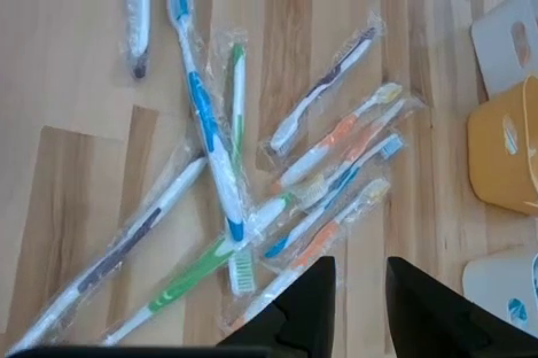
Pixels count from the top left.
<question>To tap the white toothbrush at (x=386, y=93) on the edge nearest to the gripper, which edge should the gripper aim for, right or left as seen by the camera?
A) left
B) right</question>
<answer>A</answer>
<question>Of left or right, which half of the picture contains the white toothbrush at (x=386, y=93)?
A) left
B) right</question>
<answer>B</answer>
